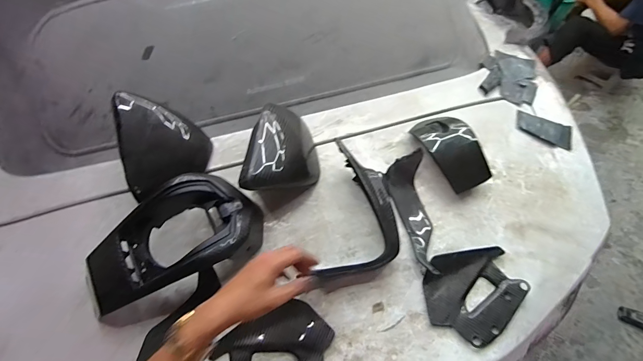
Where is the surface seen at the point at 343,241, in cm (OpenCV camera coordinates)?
(4.1, 11.6, 61.8)

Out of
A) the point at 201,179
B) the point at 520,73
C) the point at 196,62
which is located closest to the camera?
the point at 201,179

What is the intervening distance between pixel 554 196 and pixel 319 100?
0.58 metres

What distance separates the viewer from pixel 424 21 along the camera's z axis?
2.600 feet

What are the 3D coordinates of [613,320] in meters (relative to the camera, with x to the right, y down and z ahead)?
(1.332, 0.639, 1.489)

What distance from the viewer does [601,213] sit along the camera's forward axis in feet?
2.52

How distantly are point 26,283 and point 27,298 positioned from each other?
0.104 ft

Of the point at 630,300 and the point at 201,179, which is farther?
the point at 630,300

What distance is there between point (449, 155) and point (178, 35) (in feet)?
2.03

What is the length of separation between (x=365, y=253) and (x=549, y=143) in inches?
22.96

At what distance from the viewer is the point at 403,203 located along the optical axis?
652 millimetres

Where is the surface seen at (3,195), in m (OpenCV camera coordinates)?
(-0.708, 0.034, 0.727)

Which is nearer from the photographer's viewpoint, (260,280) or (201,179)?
(260,280)

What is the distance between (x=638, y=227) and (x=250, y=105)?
2092mm

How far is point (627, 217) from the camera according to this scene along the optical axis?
172.5cm

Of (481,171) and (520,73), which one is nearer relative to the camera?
(481,171)

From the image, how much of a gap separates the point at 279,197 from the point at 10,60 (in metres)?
0.66

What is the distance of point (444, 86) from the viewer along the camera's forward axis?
807 millimetres

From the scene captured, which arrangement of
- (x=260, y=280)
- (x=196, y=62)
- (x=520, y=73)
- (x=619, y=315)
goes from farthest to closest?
(x=619, y=315) → (x=520, y=73) → (x=196, y=62) → (x=260, y=280)

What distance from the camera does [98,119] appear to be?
2.317 ft

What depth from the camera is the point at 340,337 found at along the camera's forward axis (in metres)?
0.54

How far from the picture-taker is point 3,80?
80.2 centimetres

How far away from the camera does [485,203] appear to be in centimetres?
68.6
